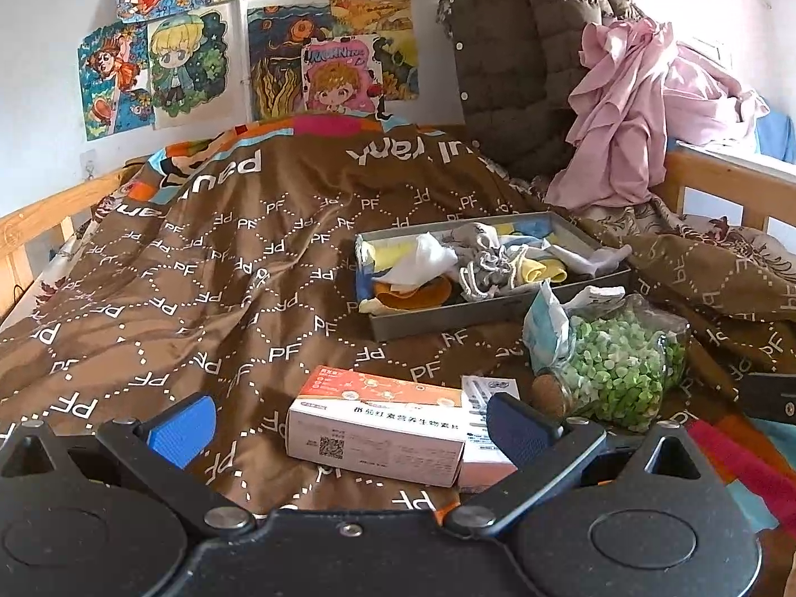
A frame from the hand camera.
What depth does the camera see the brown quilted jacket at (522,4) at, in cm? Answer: 76.3 centimeters
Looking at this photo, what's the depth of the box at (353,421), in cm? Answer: 28.8 centimeters
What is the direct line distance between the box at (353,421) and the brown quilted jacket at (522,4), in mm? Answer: 999 millimeters
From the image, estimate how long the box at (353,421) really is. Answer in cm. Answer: 12.7 centimeters
